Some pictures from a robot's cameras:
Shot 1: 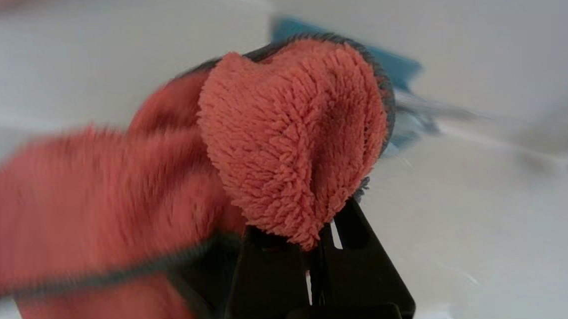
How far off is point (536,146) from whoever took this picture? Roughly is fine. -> 29 cm
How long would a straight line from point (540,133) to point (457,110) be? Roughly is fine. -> 9 cm
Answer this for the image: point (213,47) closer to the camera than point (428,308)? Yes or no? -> yes
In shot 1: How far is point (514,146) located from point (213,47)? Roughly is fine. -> 26 cm
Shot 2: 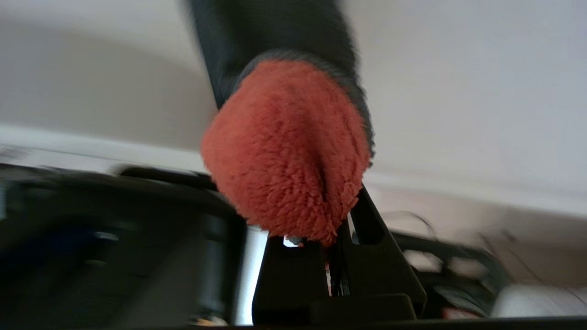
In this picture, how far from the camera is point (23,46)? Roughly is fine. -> 27 cm
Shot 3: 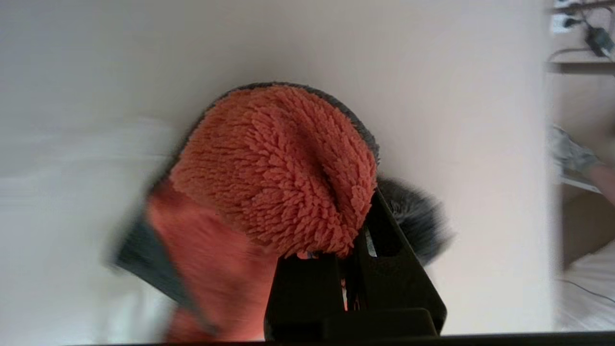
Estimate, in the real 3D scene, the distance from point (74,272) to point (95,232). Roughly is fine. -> 2 cm
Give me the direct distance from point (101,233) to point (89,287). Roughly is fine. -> 3 cm
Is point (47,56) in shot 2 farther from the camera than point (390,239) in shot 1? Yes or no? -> yes
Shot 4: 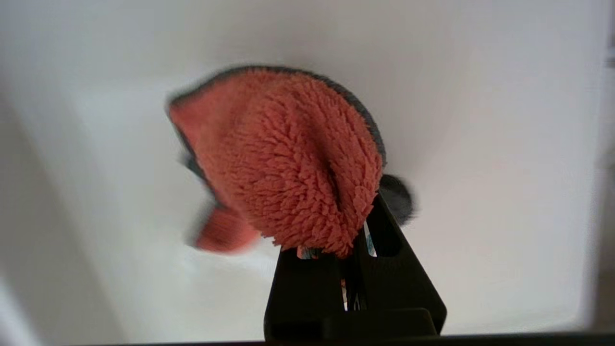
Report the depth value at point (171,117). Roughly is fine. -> 21 cm
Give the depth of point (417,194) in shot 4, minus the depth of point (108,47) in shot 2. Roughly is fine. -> -4 cm
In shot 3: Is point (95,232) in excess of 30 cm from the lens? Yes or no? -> no
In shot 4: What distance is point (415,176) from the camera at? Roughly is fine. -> 22 cm
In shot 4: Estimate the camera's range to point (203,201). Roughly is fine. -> 23 cm
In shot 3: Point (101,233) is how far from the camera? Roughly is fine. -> 14 cm
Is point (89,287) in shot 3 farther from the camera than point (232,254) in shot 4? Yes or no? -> no
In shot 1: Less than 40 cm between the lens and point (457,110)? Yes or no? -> yes
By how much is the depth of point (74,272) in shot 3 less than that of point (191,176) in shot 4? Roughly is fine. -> 8 cm
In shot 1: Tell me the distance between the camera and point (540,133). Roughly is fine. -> 28 cm
